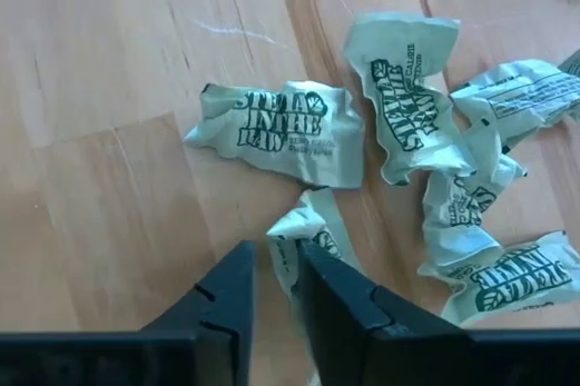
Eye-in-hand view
Operator: To separate the packet at (290, 129) from the pale green sachet at (539, 277) by inserting the gripper between them, on which side of the packet at (290, 129) does it enter in the image, left or right?
A) left
B) right
Robot: B)
Operator: If something is placed just left of the pale green sachet at (539, 277) in the picture, is it on the side of the pale green sachet at (539, 277) that faces the packet at (290, 129)?
A) no
B) yes
Robot: B)
Operator: Suppose the image is a map with north at the bottom. Is the pale green sachet at (539, 277) north of the packet at (290, 129)?
A) no
B) yes
Robot: B)
